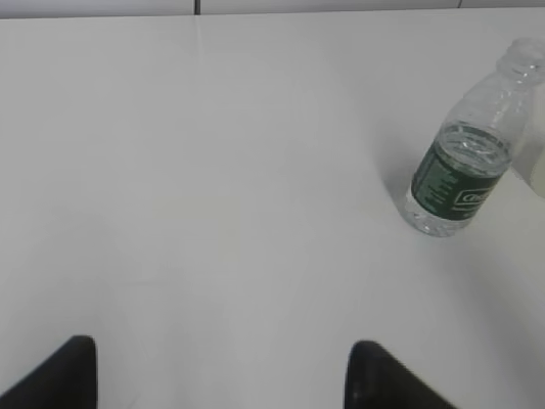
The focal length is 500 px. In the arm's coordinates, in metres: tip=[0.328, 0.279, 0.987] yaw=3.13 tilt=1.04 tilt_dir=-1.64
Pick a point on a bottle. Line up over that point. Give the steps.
Bottle: at (464, 163)
Where the gripper would land: below the picture
Gap right in the picture ≈ 0.175 m
Gap up in the picture ≈ 0.204 m
Picture right, in the arm's axes = (cos(yaw), sin(yaw)) = (cos(3.13), sin(3.13)) = (-1.000, 0.012)
Picture up, in the arm's axes = (-sin(yaw), cos(yaw)) = (-0.012, -1.000)
Move = gap right × picture right + gap up × picture up = 0.175 × (-1.000, 0.012) + 0.204 × (-0.012, -1.000) = (-0.177, -0.202) m
Target = tip + move = (0.328, 0.279) + (-0.177, -0.202) = (0.151, 0.077) m
Distance to move = √((-0.177)² + (-0.202)²) = 0.269 m
Lined up already (within 0.02 m)? 0.269 ≥ 0.02, so no
